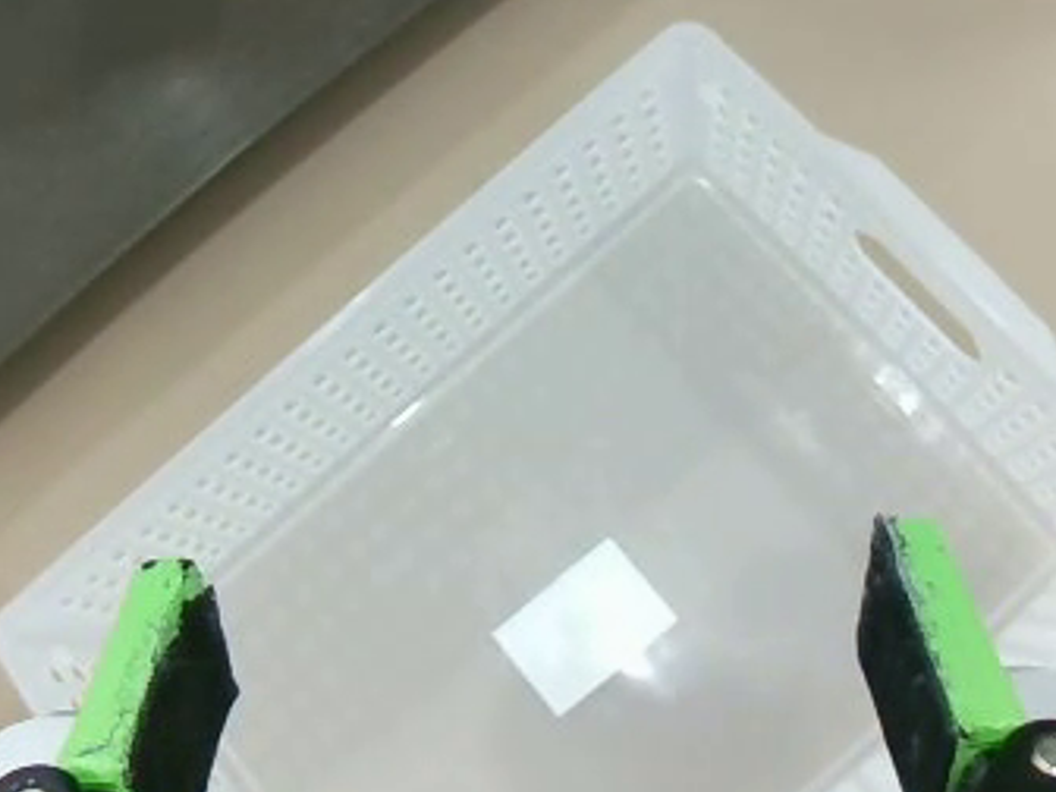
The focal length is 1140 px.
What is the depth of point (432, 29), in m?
0.434
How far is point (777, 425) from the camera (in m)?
0.371
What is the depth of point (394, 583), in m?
0.377
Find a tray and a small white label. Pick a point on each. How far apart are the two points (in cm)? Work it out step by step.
Tray: pixel (86, 33), depth ≈ 45.8 cm
Small white label: pixel (586, 627), depth ≈ 36.3 cm
Gap in the image plane ≈ 30.6 cm
Depth gap = 45.8 - 36.3 = 9.5 cm
Distance = √(gap in the image plane² + depth gap²) = √(30.6² + 9.5²) = 32.0 cm
